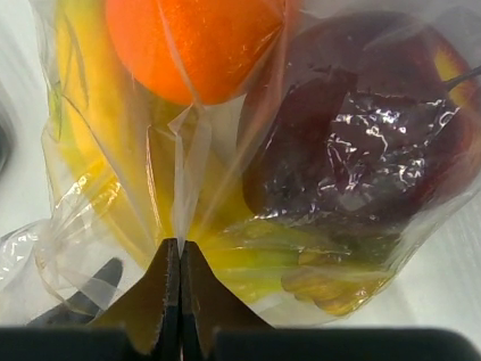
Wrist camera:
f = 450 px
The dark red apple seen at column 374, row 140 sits 0.163 m from the camera.
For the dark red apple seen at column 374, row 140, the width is 0.081 m.
